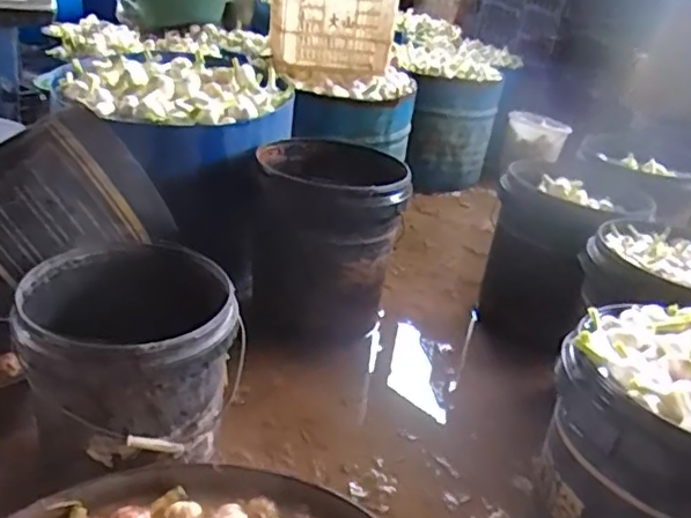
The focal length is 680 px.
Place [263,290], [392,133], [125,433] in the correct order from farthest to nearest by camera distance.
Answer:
[392,133] > [263,290] > [125,433]

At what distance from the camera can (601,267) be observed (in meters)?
1.396

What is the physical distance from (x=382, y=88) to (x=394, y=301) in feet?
2.245

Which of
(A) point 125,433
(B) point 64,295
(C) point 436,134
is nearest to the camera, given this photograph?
(A) point 125,433

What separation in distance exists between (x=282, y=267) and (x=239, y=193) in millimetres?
201

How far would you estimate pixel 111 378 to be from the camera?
0.902 meters

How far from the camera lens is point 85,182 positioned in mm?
1179

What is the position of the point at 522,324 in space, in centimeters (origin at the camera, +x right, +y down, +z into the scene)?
(47.3, 17.4, 180.5)

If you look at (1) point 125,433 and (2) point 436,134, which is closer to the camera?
(1) point 125,433

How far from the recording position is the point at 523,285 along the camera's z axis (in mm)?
1796

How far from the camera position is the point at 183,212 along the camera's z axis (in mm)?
1624

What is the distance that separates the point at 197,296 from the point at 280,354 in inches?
18.52

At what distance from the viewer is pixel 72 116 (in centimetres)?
129.1

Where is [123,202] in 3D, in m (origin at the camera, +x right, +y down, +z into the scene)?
(-0.411, -0.104, 1.252)

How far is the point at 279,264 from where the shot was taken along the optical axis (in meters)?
1.561

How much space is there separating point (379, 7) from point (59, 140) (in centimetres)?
132.1

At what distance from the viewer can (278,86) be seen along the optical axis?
1.973 m

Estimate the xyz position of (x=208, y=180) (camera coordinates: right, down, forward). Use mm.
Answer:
(-330, -189, 1634)

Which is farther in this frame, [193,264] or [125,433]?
[193,264]

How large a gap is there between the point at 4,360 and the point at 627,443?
3.164ft

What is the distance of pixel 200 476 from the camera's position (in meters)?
0.959

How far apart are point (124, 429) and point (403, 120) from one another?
62.51 inches

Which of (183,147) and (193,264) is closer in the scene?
(193,264)
